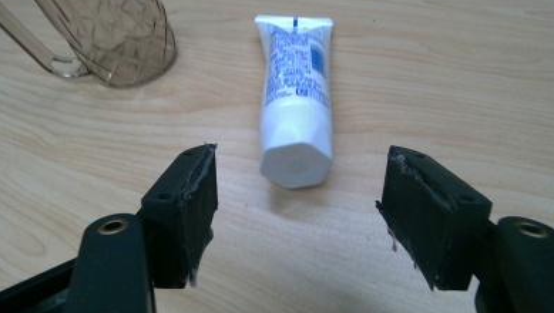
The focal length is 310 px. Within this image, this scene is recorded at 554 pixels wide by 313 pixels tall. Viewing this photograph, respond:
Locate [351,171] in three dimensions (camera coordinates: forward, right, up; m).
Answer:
(0.174, 0.042, -0.008)

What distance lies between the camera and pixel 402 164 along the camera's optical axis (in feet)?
0.290

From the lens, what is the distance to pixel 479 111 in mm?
190

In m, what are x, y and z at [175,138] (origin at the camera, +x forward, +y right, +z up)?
(0.201, -0.066, 0.012)

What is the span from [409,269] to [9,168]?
24.8cm

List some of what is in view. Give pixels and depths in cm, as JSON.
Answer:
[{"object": "white tube", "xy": [295, 104], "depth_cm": 15.3}]

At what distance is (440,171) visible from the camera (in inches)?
3.15

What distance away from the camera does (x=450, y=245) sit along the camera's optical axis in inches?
2.72

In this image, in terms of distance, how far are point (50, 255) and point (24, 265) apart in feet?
0.043

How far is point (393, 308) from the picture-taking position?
13.3cm

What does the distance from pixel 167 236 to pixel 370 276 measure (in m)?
0.105

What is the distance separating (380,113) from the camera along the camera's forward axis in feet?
0.645

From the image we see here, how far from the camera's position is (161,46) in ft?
0.754

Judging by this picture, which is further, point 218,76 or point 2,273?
point 218,76

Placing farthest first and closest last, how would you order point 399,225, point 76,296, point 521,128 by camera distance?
point 521,128
point 399,225
point 76,296

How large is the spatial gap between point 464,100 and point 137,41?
221 mm

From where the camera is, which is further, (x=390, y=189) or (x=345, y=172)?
(x=345, y=172)

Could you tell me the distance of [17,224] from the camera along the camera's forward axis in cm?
17.6
